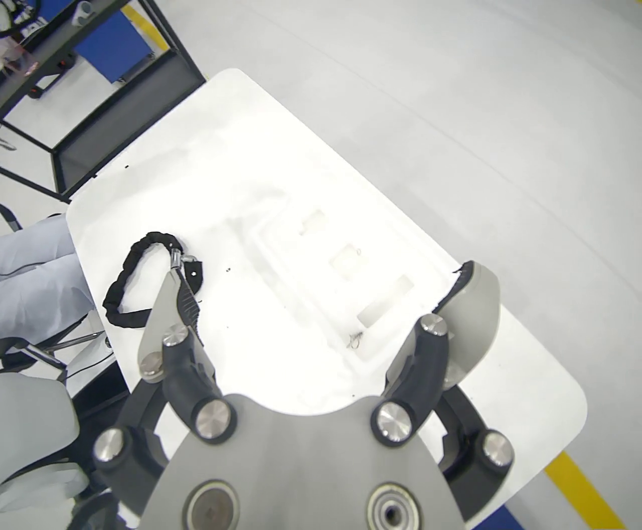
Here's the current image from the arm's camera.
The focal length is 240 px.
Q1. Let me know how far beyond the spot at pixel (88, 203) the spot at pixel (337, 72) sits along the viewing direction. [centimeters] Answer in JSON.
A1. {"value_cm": 75.6}

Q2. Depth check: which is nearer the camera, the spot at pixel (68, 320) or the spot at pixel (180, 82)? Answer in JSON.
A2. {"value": "spot at pixel (68, 320)"}

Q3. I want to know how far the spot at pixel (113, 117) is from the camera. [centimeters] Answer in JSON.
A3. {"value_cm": 101.2}

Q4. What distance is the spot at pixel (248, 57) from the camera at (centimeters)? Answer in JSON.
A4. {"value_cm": 152.0}

